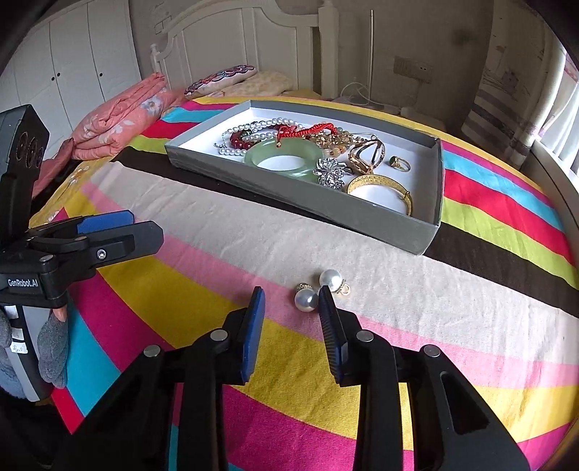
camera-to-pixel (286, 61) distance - 86.6 cm.
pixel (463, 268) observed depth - 13.4 cm.
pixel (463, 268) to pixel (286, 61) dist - 118.5 cm.
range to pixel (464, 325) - 10.6 cm.
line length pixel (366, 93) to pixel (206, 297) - 103.3 cm.
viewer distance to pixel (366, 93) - 80.1 cm.
